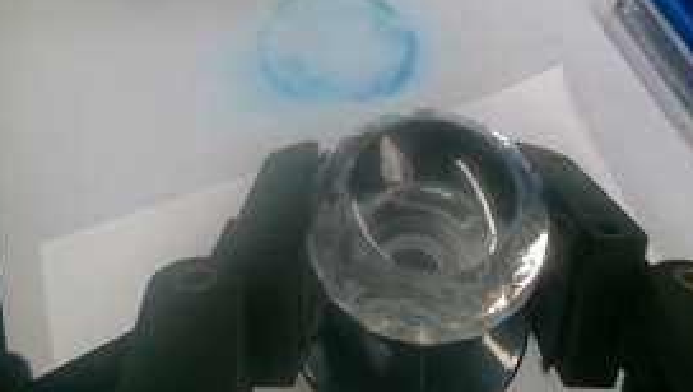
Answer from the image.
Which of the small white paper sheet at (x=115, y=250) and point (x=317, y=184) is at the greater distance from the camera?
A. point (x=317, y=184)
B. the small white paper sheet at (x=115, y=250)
B
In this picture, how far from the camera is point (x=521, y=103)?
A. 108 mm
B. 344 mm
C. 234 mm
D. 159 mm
D
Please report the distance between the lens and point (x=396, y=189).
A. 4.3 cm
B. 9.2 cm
B
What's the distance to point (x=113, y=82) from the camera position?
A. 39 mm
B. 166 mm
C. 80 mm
B
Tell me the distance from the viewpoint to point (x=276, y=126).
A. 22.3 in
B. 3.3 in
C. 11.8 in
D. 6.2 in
D
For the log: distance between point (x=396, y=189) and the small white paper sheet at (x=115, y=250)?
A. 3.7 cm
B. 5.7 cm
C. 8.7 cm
C
